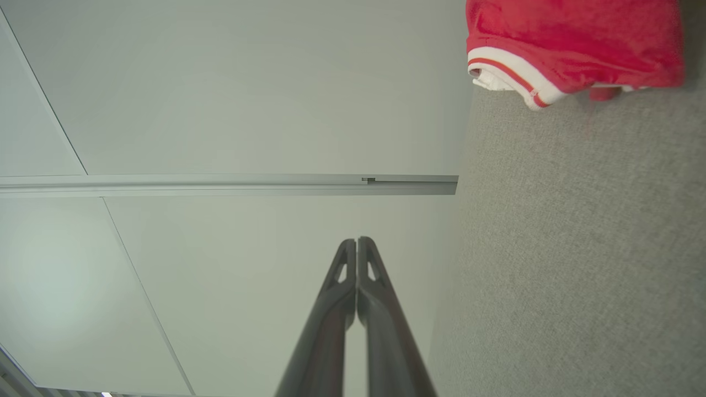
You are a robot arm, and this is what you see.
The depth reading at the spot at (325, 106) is 605 millimeters.
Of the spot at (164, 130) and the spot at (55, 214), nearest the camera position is the spot at (164, 130).
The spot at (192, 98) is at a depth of 606 millimeters.
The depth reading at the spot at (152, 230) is 780 millimeters.
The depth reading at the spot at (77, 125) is 641 millimeters.
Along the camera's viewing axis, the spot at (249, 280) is 855 millimeters out.
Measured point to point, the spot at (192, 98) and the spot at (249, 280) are 527 millimeters apart.
